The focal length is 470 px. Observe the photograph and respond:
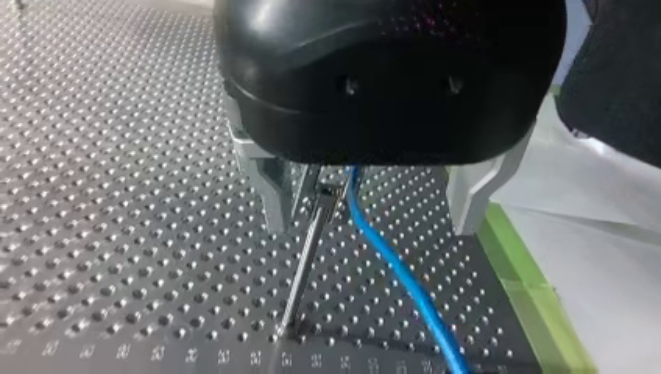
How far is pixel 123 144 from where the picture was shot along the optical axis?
17.51 inches

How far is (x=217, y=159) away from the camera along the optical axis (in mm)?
464

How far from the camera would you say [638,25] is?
727mm

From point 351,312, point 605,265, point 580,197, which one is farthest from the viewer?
point 580,197

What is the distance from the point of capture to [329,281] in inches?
14.73

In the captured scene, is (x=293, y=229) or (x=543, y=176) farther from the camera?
(x=543, y=176)

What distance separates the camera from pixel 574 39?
1.105 metres

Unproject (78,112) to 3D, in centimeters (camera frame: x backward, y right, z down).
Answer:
(-46.9, -25.3, -8.8)

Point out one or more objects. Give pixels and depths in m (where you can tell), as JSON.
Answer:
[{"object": "thin upright post", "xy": [306, 261], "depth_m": 0.286}, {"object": "blue cable", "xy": [395, 270]}]

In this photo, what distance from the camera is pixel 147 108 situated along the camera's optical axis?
50.3 centimetres

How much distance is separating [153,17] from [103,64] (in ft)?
0.603

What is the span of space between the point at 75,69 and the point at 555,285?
551mm

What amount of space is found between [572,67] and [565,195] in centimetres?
35.1

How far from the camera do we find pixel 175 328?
30.9 centimetres

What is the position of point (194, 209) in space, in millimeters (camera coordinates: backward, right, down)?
(-399, -119, 7)

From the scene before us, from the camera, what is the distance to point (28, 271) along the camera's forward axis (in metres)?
0.314

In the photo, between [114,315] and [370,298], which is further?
[370,298]

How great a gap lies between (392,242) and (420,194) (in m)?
0.094
